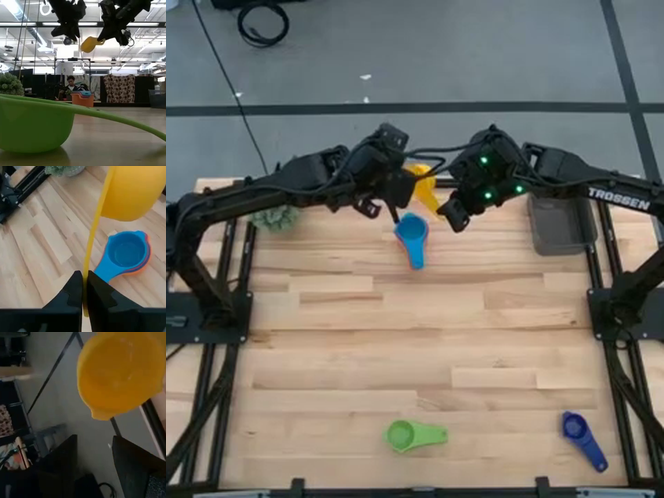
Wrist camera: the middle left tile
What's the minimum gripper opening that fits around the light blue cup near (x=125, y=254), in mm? Maybe 94 mm.
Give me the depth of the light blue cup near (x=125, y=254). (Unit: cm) Maybe 31 cm.
